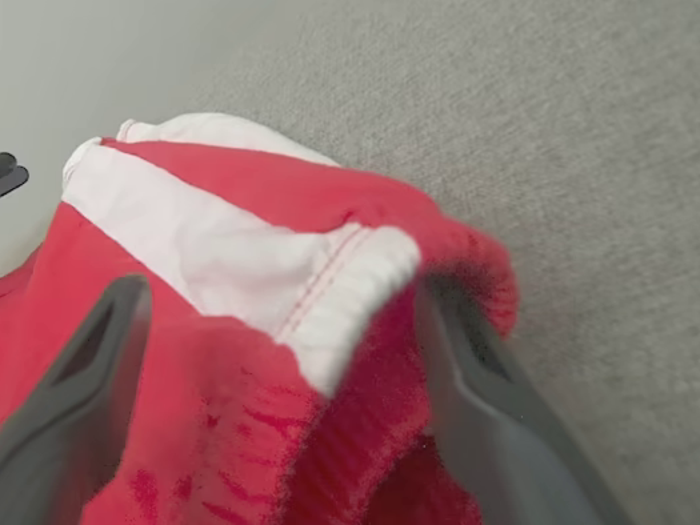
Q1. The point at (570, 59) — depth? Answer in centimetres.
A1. Around 14.2 centimetres.

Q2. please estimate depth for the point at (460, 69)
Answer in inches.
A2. Around 6.6 inches.

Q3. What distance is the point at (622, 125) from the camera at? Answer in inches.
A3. Around 4.9 inches.

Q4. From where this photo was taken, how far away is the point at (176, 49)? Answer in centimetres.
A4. Around 64.1 centimetres.

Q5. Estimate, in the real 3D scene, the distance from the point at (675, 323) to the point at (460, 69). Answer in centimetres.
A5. Around 8.8 centimetres.

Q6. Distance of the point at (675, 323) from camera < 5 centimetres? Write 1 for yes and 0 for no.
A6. 0

